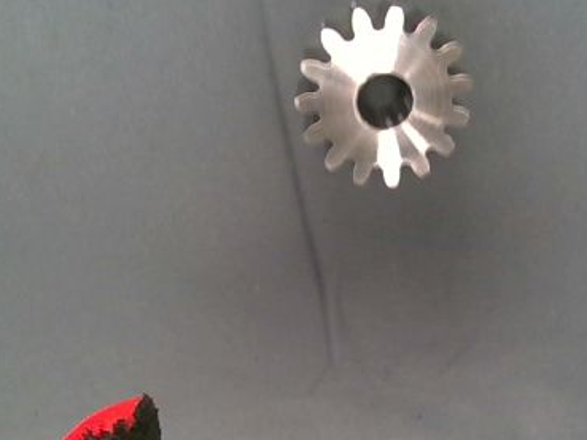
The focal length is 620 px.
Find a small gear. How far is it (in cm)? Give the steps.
Position in the image: (382, 102)
Endpoints: (376, 167), (392, 6)
Size in the image = sqrt((392 - 376)^2 + (167 - 6)^2) = 162 px
Actual size: about 5.1 cm
Distance = focal length * actual size / size in the image = 620 * 5.1 / 162 = 19.5 cm
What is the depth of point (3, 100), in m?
0.20
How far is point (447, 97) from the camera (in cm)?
20.4
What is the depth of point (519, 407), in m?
0.28
